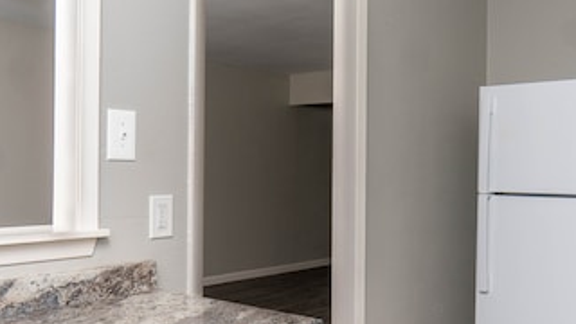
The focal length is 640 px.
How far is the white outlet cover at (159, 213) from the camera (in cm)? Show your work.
Edges: (160, 194), (160, 239)
Actual size ~ 12.4 cm
Size in pixels = 239 - 194 = 45 px
Depth = focal length * actual size / size in pixels = 640 * 12.4 / 45 = 176.4 cm
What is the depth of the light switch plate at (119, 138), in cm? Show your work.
Edges: (121, 108), (120, 161)
Actual size ~ 13.8 cm
Size in pixels = sqrt((121 - 120)**2 + (161 - 108)**2) = 53 px
Depth = focal length * actual size / size in pixels = 640 * 13.8 / 53 = 166.6 cm
